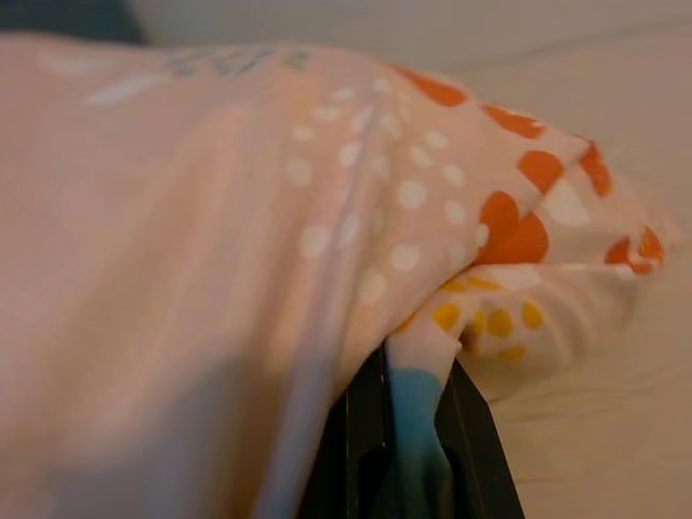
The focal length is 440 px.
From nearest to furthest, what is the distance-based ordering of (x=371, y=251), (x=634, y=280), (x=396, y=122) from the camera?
(x=371, y=251) < (x=396, y=122) < (x=634, y=280)

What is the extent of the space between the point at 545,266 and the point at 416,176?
0.134 ft

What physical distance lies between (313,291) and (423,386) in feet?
0.08

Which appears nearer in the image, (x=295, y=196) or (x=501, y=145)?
(x=295, y=196)

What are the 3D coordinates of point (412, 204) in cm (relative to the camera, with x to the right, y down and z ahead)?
(1.5, -1.2, 9.8)

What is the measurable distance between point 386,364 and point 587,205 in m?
0.09

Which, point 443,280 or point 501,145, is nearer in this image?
point 443,280

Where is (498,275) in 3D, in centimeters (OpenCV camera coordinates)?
(3.6, 0.4, 10.5)

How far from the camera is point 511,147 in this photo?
0.12 metres

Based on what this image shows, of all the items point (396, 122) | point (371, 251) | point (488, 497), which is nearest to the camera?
point (488, 497)

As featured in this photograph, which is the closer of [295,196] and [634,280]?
[295,196]

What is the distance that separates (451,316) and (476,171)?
4.5cm

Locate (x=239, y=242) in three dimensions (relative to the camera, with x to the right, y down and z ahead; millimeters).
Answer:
(-20, -3, 81)

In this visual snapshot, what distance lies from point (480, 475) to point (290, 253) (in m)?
0.05

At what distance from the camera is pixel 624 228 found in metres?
0.13

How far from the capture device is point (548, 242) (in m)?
0.11

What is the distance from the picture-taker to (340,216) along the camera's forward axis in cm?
8.6

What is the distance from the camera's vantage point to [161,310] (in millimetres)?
74

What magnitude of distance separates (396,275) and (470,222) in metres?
0.03

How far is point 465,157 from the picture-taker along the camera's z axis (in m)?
0.11

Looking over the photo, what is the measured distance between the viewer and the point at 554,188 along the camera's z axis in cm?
11.7

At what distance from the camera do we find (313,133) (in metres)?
0.10

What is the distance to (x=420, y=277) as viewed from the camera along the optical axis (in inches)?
3.33
